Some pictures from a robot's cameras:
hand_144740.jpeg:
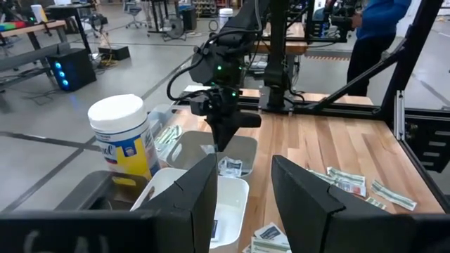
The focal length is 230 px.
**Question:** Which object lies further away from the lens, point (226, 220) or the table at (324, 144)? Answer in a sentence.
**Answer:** For point (226, 220) versus the table at (324, 144), the deeper object is the table at (324, 144).

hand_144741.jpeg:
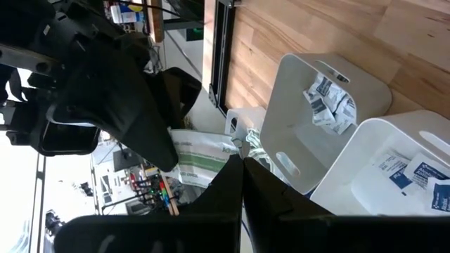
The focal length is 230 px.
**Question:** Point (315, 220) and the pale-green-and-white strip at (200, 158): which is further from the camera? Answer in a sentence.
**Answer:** Between point (315, 220) and the pale-green-and-white strip at (200, 158), the one lying at greater depth is the pale-green-and-white strip at (200, 158).

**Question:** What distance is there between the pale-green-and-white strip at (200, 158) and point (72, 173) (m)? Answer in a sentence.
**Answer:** distance from the pale-green-and-white strip at (200, 158) to point (72, 173) is roughly 4.468 meters

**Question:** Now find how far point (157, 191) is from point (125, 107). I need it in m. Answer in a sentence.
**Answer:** From point (125, 107) to point (157, 191) it is 3.978 meters.

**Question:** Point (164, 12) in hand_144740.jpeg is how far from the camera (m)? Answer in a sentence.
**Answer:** Measured from the camera, point (164, 12) in hand_144740.jpeg is 5.464 meters away.

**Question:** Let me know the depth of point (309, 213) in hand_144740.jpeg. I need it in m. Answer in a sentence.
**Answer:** From the lens, point (309, 213) in hand_144740.jpeg is about 0.069 meters away.

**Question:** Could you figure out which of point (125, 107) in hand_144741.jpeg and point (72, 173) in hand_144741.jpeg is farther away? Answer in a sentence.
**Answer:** For point (125, 107) in hand_144741.jpeg versus point (72, 173) in hand_144741.jpeg, the deeper object is point (72, 173) in hand_144741.jpeg.

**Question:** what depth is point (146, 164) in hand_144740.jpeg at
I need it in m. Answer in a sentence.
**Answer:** Seen from the camera, point (146, 164) in hand_144740.jpeg lies at a depth of 0.479 meters.

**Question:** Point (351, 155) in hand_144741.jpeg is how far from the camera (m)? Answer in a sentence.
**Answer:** Looking through the camera, point (351, 155) in hand_144741.jpeg is about 0.282 meters away.

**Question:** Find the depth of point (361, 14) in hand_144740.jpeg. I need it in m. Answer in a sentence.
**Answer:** Measured from the camera, point (361, 14) in hand_144740.jpeg is 1.532 meters away.

